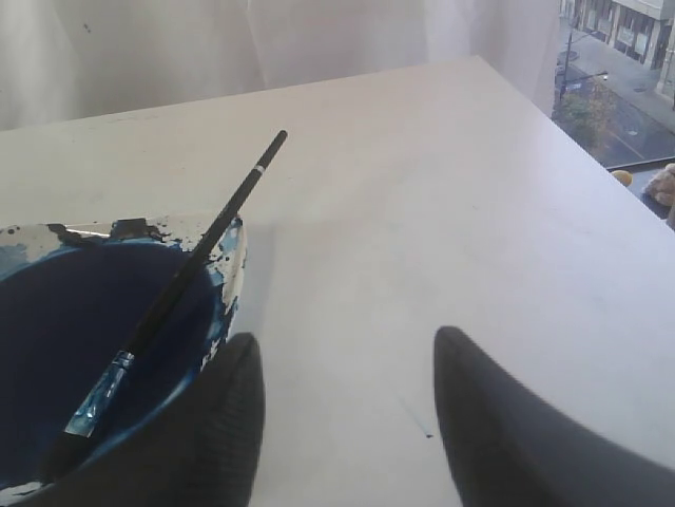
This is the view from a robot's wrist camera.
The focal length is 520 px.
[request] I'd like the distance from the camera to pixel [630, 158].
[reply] roughly 185.6 cm
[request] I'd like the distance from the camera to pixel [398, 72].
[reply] roughly 69.5 cm
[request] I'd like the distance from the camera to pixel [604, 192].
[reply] roughly 41.9 cm
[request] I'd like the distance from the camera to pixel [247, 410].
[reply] roughly 10.5 cm
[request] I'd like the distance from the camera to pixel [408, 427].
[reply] roughly 27.5 cm
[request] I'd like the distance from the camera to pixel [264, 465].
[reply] roughly 26.8 cm
